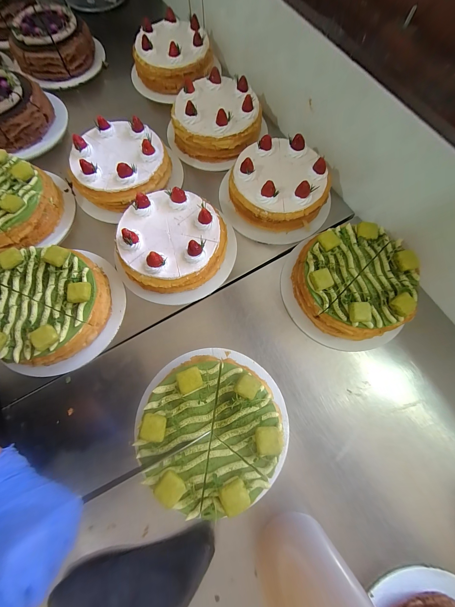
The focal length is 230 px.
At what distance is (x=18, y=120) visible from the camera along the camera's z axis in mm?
453

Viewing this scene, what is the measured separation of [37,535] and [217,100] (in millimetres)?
659

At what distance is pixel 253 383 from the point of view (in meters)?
0.294

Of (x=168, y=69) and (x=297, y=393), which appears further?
(x=168, y=69)

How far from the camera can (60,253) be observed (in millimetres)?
345

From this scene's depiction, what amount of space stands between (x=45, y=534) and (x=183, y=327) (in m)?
0.255

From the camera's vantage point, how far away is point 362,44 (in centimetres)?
31.8

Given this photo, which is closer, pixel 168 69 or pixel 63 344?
pixel 63 344

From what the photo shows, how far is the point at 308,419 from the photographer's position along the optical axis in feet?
1.129

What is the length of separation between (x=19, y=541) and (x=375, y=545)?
0.387m

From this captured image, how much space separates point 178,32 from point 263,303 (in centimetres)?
64.6

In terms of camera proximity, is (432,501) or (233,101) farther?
(233,101)

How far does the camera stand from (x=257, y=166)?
0.425m

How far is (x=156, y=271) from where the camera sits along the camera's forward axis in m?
0.346

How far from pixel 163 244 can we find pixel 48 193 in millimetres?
239

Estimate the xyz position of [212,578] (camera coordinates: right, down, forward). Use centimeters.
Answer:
(-1.9, 34.3, 29.3)

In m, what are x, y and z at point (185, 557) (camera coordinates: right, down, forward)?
(-0.050, 0.304, 0.281)

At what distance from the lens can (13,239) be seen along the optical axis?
0.387 m

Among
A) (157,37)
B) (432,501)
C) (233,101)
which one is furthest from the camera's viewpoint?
(157,37)

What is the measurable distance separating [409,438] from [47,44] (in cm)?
101.0

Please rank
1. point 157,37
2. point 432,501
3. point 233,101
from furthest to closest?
point 157,37 > point 233,101 > point 432,501

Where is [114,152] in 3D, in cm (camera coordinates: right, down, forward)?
(-20.4, -27.2, 42.2)

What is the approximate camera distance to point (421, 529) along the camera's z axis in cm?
31.1
